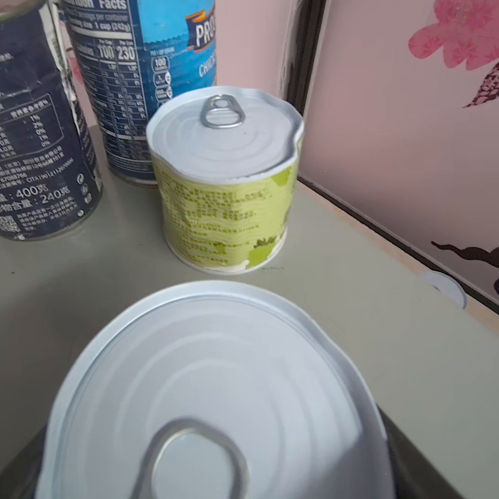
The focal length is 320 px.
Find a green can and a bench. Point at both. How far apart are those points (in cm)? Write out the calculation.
Green can: pixel (224, 189), depth ≈ 13.6 cm
Bench: pixel (369, 329), depth ≈ 15.4 cm
Difference across the image ≈ 9.2 cm
Depth difference = 15.4 − 13.6 = 1.8 cm
Straight-line distance = √(difference across the image² + depth difference²) = √(9.2² + 1.8²) = 9.4 cm
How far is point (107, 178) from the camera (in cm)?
22.7
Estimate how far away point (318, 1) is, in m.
0.610
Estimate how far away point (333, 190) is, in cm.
80.0
